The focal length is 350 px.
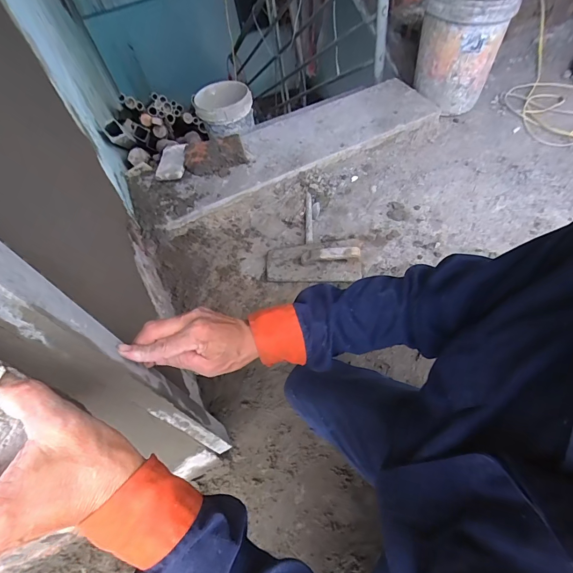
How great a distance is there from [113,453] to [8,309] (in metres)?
0.12

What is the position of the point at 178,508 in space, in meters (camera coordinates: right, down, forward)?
(-0.075, 0.155, 0.236)

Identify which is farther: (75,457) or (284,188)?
(284,188)

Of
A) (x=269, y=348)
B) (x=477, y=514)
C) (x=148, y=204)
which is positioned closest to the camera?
(x=477, y=514)

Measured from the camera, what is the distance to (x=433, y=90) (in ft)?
4.36

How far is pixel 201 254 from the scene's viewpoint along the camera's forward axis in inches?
47.30

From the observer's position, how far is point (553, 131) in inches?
49.16

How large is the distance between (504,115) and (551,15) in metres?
0.57

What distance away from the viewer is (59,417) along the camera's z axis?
9.02 inches

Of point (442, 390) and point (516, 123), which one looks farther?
point (516, 123)

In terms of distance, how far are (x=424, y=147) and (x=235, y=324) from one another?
1212mm

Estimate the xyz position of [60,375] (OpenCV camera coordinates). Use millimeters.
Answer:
(-199, 81, 321)

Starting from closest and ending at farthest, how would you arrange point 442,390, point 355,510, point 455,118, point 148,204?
point 442,390 < point 355,510 < point 148,204 < point 455,118

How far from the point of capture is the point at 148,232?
119.6 cm

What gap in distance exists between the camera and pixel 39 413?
0.23 m

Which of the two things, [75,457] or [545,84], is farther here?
[545,84]

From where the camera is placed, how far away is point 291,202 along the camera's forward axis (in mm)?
1255

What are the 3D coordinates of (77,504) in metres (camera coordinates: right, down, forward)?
(-0.130, 0.137, 0.217)

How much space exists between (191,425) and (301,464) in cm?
35.4

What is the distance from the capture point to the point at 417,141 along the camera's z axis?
52.85 inches

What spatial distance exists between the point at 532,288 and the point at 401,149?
3.949 ft

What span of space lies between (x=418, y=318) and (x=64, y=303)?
0.35m

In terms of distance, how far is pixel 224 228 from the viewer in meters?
1.24
